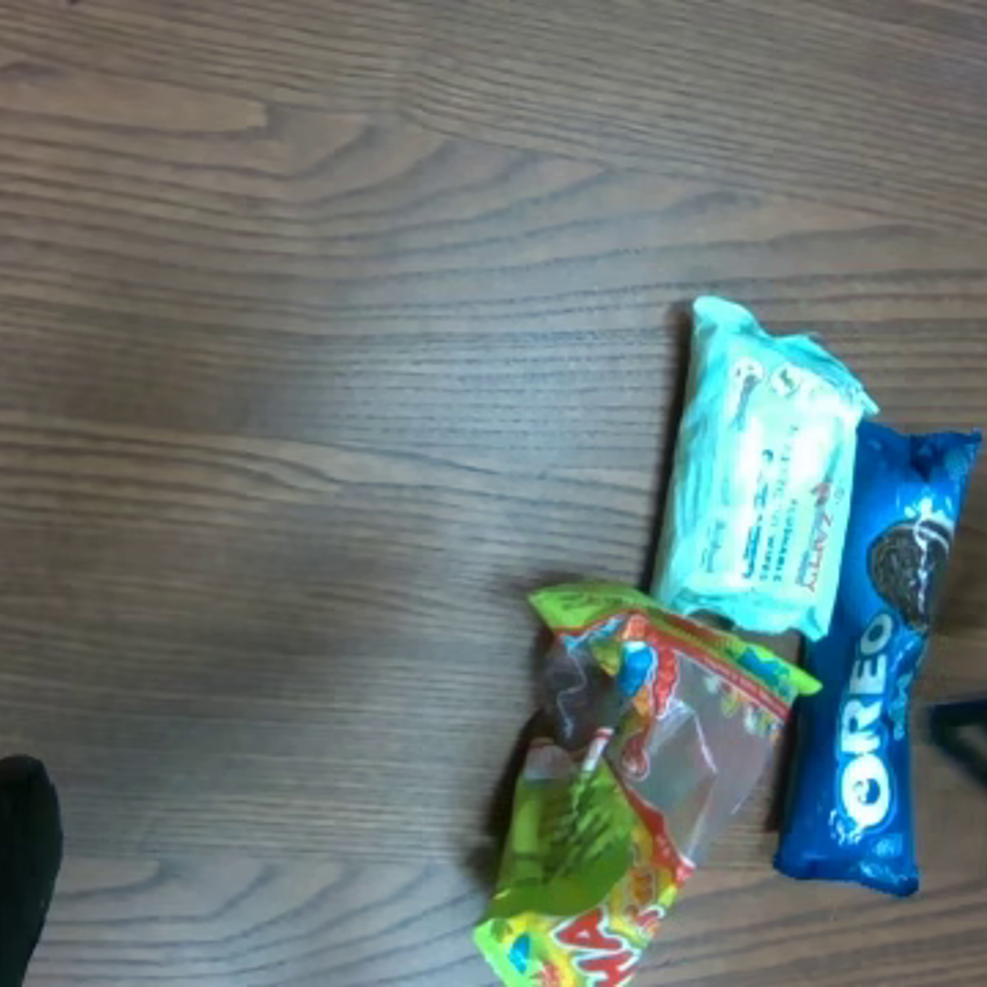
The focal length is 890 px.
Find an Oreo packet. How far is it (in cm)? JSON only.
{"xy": [848, 804], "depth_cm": 35.2}
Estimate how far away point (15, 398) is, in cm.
31.4
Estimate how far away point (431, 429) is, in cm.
34.4
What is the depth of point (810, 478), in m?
0.340
